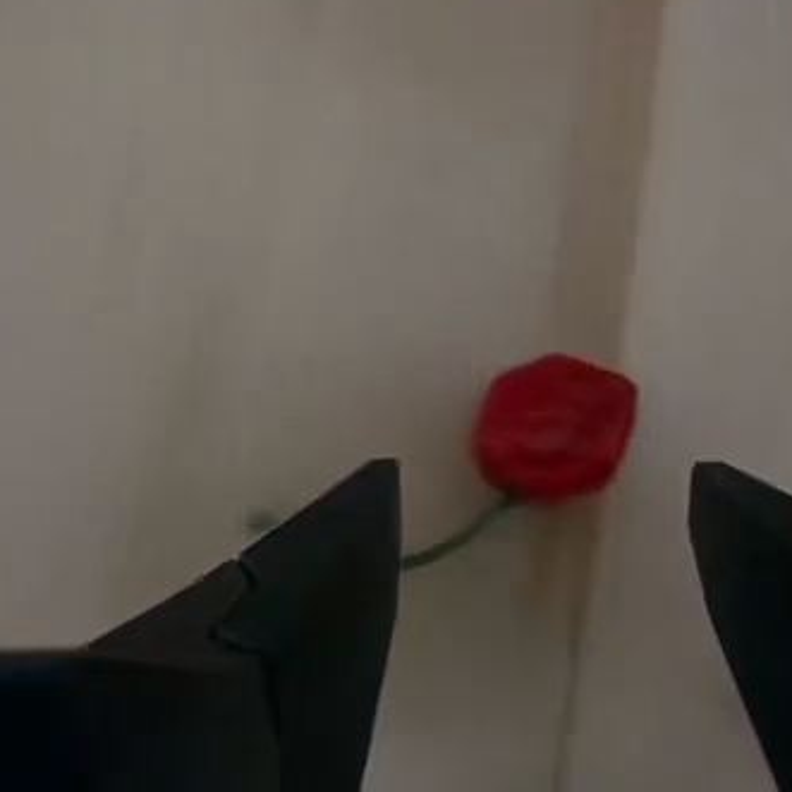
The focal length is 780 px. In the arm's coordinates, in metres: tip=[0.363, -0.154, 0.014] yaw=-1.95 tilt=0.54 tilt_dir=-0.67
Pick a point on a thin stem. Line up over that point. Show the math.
Thin stem: at (460, 539)
Going straight down, the gripper lands at: (531, 503)
Offset right in the image ≈ -0.009 m
Offset up in the image ≈ -0.006 m
Image right, in the arm's axes = (cos(yaw), sin(yaw)) = (cos(-1.95), sin(-1.95)) = (-0.370, -0.929)
Image up, in the arm's axes = (-sin(yaw), cos(yaw)) = (0.929, -0.370)
Move = offset right × image right + offset up × image up = -0.009 × (-0.370, -0.929) + (-0.006) × (0.929, -0.370) = (-0.002, 0.011) m
New position = tip + move = (0.363, -0.154) + (-0.002, 0.011) = (0.361, -0.143) m
Length of the move = √((-0.002)² + 0.011²) = 0.011 m
Lined up before moving (within 0.02 m)? 0.011 < 0.02, so yes
